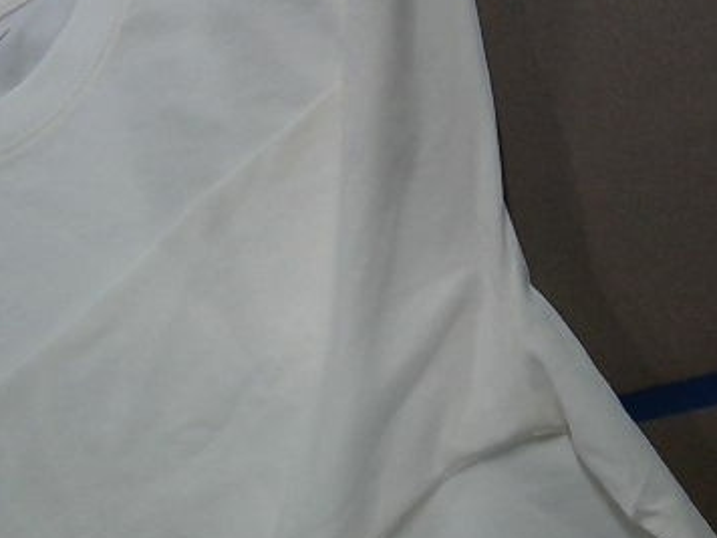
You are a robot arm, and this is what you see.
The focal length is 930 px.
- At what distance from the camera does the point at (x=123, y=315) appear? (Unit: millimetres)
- 373 mm
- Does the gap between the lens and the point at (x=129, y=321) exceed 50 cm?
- No
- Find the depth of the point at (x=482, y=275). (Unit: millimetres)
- 319 mm
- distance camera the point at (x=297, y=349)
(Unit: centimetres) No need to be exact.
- 34 cm
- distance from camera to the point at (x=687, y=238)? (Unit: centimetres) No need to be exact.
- 29 cm
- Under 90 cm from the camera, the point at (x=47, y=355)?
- Yes
